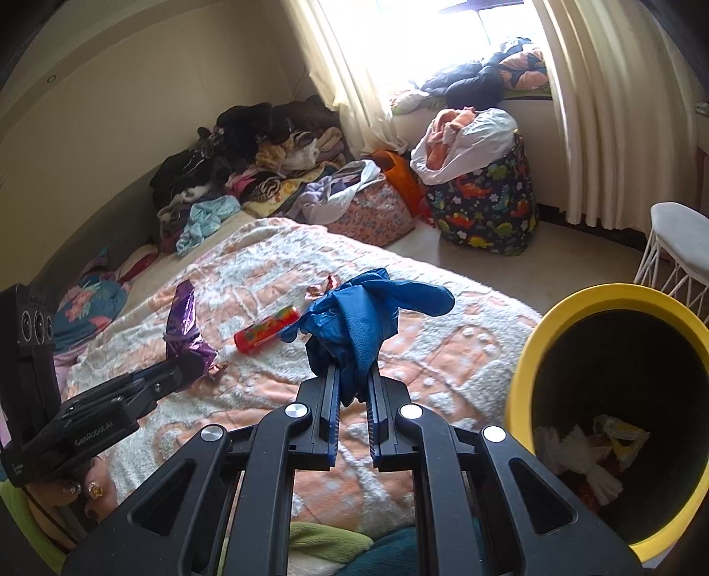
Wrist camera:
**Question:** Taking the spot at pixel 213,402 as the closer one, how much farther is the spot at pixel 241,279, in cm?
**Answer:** about 25.9 centimeters

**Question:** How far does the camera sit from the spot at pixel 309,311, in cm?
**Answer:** about 12.0 centimeters

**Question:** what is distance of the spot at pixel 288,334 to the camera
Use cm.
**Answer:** about 13.4 centimeters

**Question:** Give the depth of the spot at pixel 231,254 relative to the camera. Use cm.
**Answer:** about 70.8 centimeters

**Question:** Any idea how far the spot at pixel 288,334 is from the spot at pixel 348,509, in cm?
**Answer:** about 15.7 centimeters

